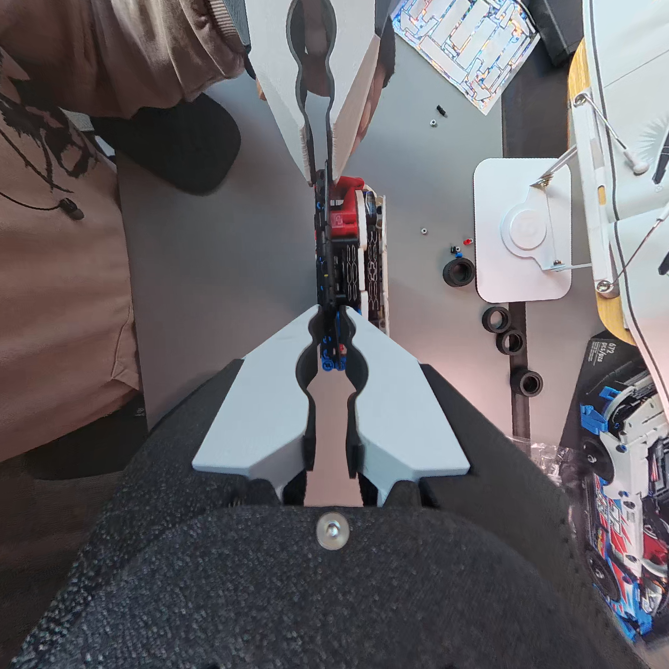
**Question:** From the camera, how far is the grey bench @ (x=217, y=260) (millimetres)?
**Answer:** About 411 mm.

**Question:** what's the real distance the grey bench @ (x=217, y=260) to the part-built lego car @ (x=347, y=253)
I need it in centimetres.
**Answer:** It's about 31.4 cm.

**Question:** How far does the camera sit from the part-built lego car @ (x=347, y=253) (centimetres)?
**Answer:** The camera is 16.1 cm from the part-built lego car @ (x=347, y=253).

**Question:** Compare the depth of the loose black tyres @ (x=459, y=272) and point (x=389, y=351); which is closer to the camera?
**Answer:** Pretty sure it's point (x=389, y=351).

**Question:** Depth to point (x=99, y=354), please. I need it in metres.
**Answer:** That's 0.347 m.

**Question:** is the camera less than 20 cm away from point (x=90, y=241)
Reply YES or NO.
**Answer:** NO

